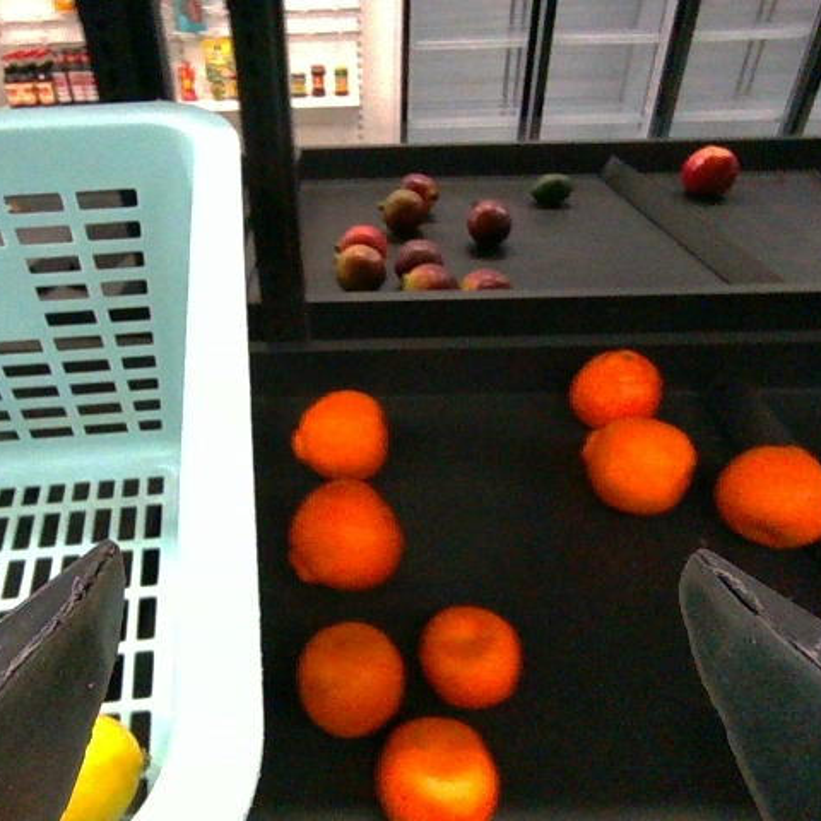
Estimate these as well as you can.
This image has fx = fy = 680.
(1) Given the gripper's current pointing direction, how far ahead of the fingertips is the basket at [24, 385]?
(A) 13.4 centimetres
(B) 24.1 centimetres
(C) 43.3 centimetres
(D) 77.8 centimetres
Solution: B
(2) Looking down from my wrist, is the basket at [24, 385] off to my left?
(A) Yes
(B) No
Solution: A
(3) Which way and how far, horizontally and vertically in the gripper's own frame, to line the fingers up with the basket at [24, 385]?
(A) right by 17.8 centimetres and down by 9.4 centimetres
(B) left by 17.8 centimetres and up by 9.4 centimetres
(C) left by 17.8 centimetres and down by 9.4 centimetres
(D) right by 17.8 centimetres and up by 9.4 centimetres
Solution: C
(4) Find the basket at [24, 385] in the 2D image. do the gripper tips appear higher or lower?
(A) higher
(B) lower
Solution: B
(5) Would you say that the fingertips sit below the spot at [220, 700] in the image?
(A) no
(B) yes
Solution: A
